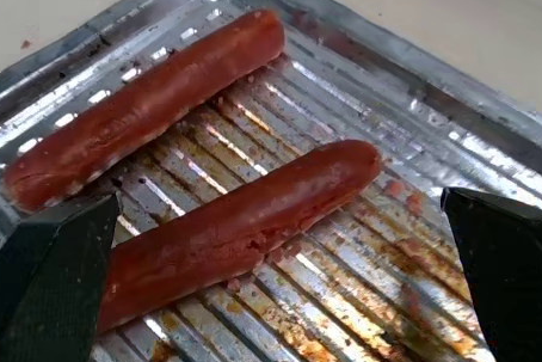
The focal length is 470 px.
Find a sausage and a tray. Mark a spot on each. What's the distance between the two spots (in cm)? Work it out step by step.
Sausage: pixel (131, 117), depth ≈ 12.9 cm
Tray: pixel (346, 348), depth ≈ 11.2 cm
Offset in the image plane ≈ 8.0 cm
Depth offset = 12.9 - 11.2 = 1.7 cm
Distance = √(offset in the image plane² + depth offset²) = √(8.0² + 1.7²) = 8.2 cm
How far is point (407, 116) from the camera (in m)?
0.146
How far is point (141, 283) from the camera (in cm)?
10.7
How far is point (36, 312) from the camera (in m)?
0.063
